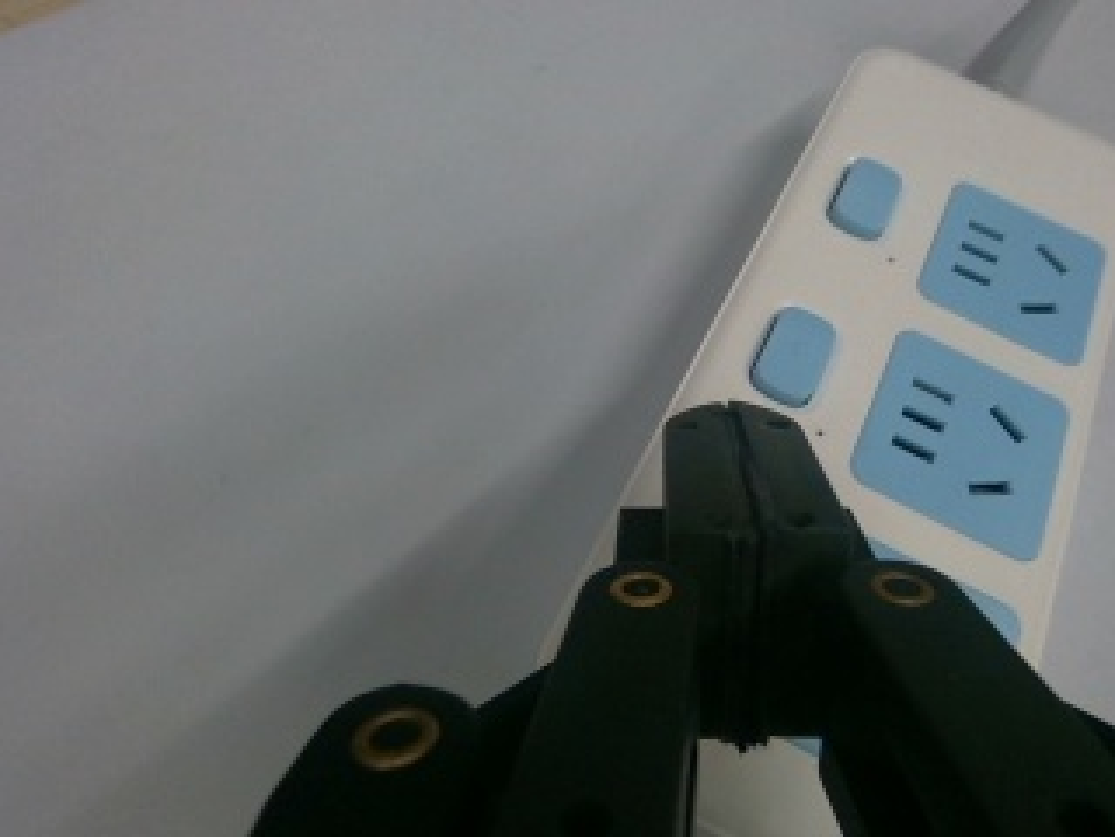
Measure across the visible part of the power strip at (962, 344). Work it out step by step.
Real size ≈ 6.8 cm
Endpoints: (761, 238), (1087, 411)
Size in pixels = sqrt((1087 - 761)^2 + (411 - 238)^2) = 369 px
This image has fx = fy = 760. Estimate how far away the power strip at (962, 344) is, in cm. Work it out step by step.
Distance = focal length * real size / size in pixels = 760 * 6.8 / 369 = 14.0 cm
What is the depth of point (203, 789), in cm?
12.0
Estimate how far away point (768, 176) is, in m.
0.192
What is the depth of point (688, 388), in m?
0.130
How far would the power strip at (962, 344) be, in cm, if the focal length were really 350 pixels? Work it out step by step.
Distance = focal length * real size / size in pixels = 350 * 6.8 / 369 = 6.4 cm
